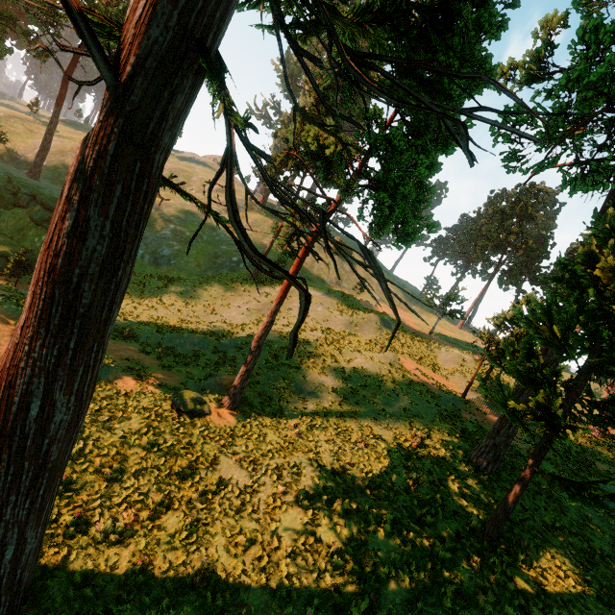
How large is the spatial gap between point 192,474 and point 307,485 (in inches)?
173

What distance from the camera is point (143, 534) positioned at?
930 cm

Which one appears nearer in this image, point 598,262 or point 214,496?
point 598,262

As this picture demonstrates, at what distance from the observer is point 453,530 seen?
10.8m

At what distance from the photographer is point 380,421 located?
1736 cm

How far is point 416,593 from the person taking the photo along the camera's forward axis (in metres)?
8.60

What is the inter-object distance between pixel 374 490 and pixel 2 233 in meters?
37.9

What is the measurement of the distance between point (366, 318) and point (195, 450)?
872 inches

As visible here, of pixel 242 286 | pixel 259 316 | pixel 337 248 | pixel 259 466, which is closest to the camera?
pixel 337 248

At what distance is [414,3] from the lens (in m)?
9.40

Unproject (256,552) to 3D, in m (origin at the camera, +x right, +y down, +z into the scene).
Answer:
(-1.55, 7.35, 9.24)

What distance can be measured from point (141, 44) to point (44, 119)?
83194 mm

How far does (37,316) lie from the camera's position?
5.21 metres

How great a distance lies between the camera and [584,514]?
520 inches

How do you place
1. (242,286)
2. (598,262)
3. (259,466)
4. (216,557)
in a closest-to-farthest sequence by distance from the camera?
(216,557) < (598,262) < (259,466) < (242,286)

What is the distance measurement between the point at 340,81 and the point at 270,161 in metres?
33.1

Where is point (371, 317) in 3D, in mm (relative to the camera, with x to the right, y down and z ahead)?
(6627, 1046, 31891)

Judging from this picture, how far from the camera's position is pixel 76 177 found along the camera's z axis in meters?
4.94

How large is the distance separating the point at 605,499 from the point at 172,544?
1280cm

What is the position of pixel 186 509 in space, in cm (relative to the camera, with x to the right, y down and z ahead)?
(-409, 687, 1044)

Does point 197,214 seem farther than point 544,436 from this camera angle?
Yes

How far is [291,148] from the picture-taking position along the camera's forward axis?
32094 mm

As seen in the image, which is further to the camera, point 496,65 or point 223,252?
point 223,252
